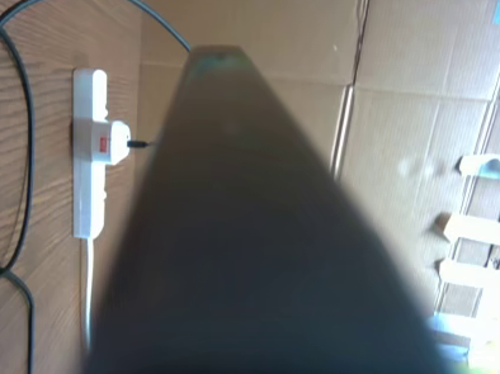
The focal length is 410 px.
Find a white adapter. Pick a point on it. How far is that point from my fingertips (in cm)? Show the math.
Where the fingertips would meet: at (207, 358), depth ≈ 9.5 cm
White adapter: at (102, 136), depth ≈ 47.2 cm
Forward = object depth - fingertip depth = 47.2 - 9.5 = 37.7 cm
Right of the fingertips ≈ -12.4 cm
Down from the fingertips ≈ -12.1 cm
Total distance = sqrt(forward^2 + right^2 + down^2) = sqrt(37.7^2 + (-12.4)^2 + (-12.1)^2) = 41.5 cm
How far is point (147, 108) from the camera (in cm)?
87.6
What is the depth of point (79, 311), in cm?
57.0
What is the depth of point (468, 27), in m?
0.83
